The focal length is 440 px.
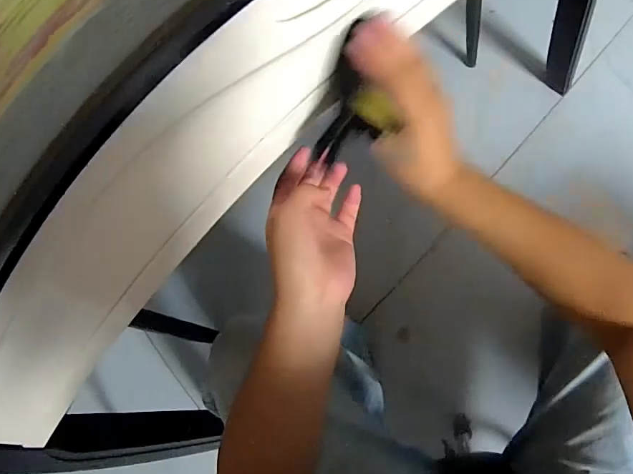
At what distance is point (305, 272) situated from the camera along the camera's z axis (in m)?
0.315

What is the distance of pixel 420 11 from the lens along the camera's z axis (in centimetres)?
32.0

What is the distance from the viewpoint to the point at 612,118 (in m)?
0.822

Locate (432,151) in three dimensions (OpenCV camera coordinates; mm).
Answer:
(89, -66, 327)

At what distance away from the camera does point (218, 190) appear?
0.326 meters

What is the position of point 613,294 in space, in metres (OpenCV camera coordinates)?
(0.215, 0.049, 0.270)

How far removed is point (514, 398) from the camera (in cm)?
76.5

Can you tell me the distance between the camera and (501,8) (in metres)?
1.060

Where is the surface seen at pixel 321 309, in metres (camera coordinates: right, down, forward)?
(0.003, 0.053, 0.321)

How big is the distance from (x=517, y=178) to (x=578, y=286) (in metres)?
0.676

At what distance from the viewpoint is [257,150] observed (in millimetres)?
322

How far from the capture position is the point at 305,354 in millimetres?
323

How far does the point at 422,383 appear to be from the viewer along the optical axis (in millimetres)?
821
